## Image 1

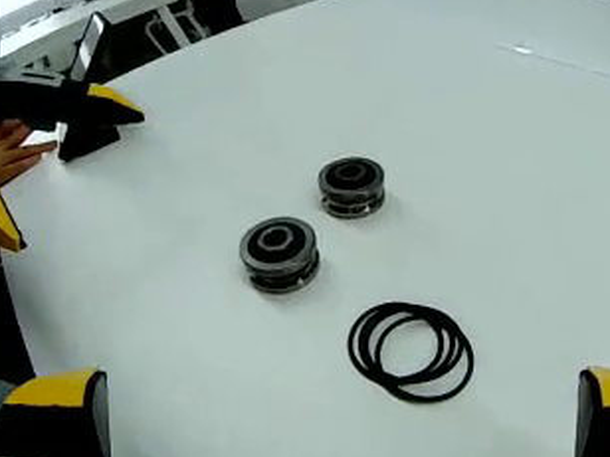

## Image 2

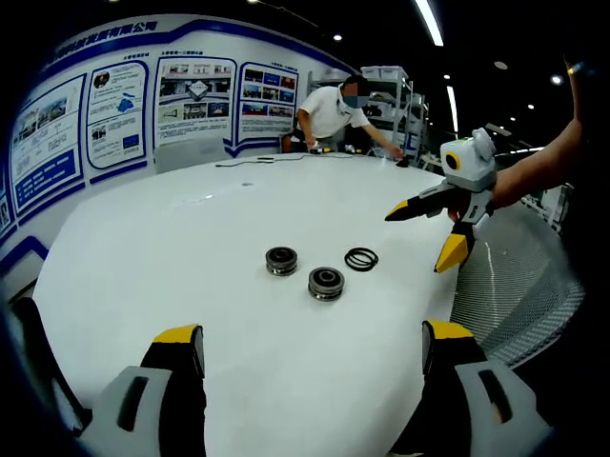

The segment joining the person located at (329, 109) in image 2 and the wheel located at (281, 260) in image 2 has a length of 1524 mm.
